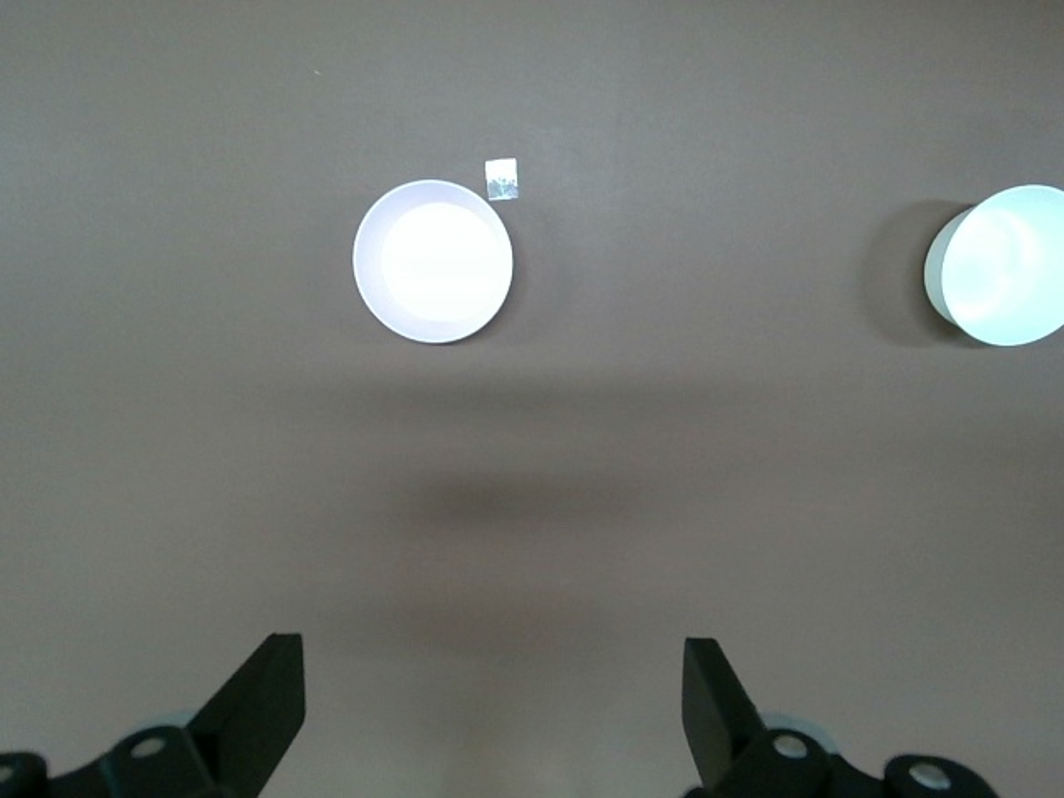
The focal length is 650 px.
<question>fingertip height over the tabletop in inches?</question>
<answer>To bring its tips level with the tabletop, the hand must descend 15.1 in.</answer>
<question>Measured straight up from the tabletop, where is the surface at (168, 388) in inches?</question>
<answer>Relative to the tabletop, the height of the surface at (168, 388) is 0.0 in.</answer>
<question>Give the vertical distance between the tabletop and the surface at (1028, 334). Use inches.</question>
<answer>Relative to the tabletop, the height of the surface at (1028, 334) is 0.8 in.</answer>
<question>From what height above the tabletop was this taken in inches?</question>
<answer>The lens's height over the tabletop is 21.1 in.</answer>
